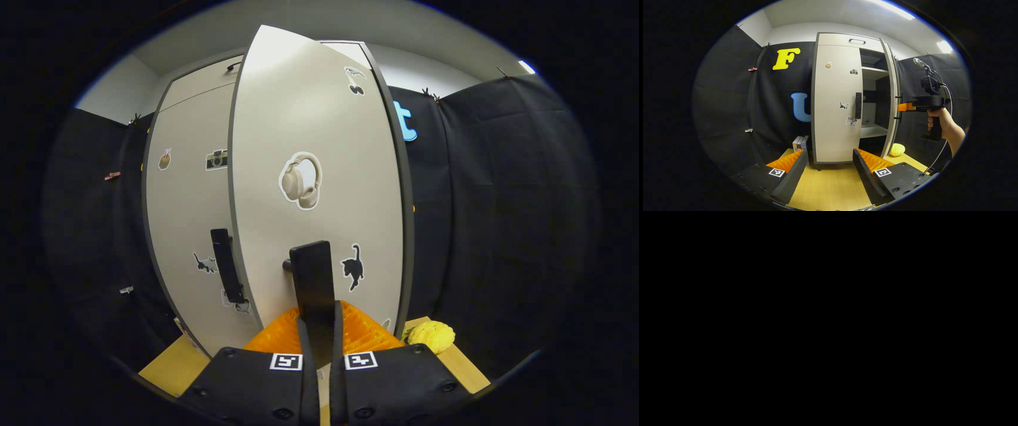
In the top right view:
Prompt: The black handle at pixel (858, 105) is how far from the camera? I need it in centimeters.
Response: 44.8

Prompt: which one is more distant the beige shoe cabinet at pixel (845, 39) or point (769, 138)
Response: point (769, 138)

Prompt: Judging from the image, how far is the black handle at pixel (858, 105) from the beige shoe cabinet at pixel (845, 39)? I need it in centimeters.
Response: 50.2

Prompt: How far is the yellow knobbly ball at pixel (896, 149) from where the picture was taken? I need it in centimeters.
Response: 55.4

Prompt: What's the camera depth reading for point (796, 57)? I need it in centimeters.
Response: 83.8

